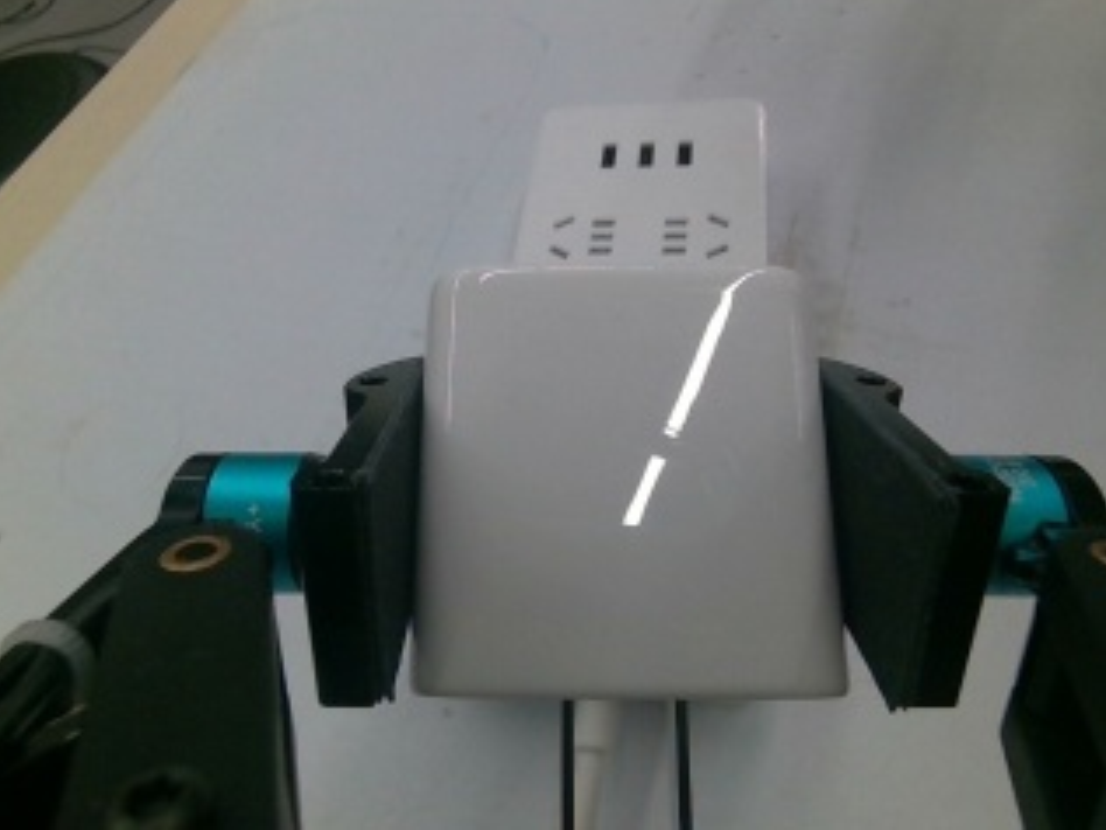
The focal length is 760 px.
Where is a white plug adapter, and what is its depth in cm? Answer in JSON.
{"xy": [624, 562], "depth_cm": 8.8}
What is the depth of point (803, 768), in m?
0.198
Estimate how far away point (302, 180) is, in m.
0.353
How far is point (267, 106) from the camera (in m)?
0.388
